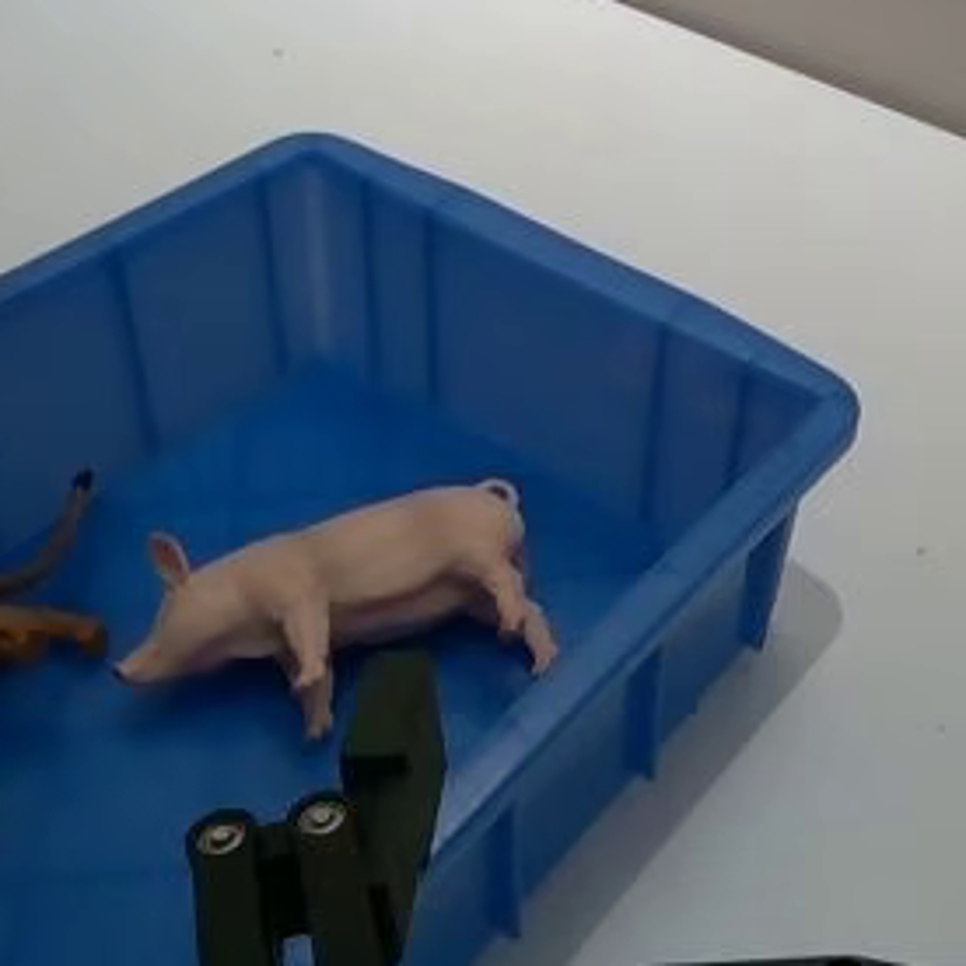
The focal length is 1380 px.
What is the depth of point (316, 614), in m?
0.302
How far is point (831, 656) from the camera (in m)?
0.343
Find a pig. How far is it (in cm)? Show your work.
Pixel: (386, 568)
Opposite edges: (132, 651), (525, 588)
Span in pixels = √((525 − 132)² + (651 − 588)²) = 398 px
Actual span ≈ 8.8 cm
Depth = focal length × actual span ÷ span in pixels = 1380 × 8.8 ÷ 398 = 30.5 cm
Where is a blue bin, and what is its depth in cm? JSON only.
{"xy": [323, 330], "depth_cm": 39.9}
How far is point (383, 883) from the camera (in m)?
0.140
